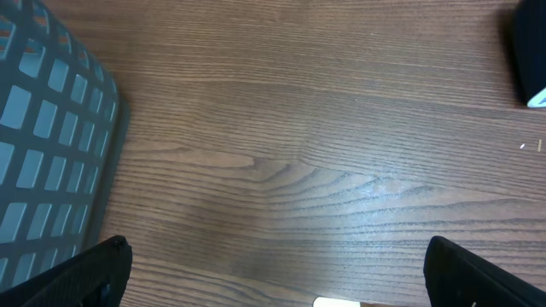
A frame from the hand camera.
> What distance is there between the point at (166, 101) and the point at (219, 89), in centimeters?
~6.5 centimeters
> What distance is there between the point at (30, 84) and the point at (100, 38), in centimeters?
~21.4 centimeters
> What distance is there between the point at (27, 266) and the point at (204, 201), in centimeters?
~14.7 centimeters
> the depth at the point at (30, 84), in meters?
0.184 meters, roughly.
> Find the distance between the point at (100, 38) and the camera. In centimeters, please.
35.9 centimeters, roughly.
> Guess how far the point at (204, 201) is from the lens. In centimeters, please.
Looks like 29.8 centimeters.
